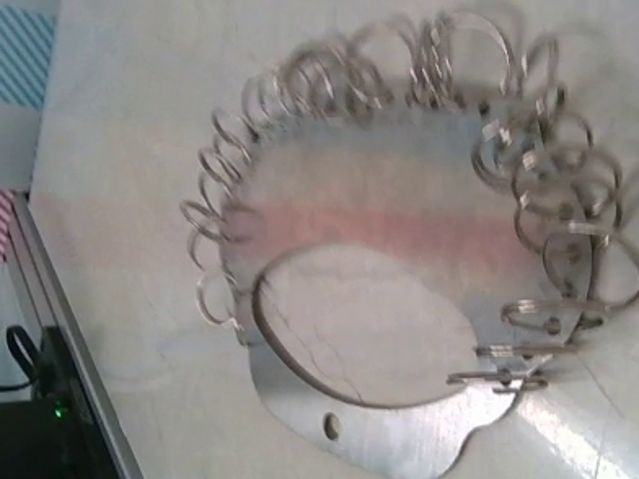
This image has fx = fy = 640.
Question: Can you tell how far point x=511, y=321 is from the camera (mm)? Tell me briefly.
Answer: About 157 millimeters from the camera.

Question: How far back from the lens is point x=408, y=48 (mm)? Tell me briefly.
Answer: Somewhere near 196 millimeters.

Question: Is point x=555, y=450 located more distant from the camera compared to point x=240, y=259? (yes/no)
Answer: no

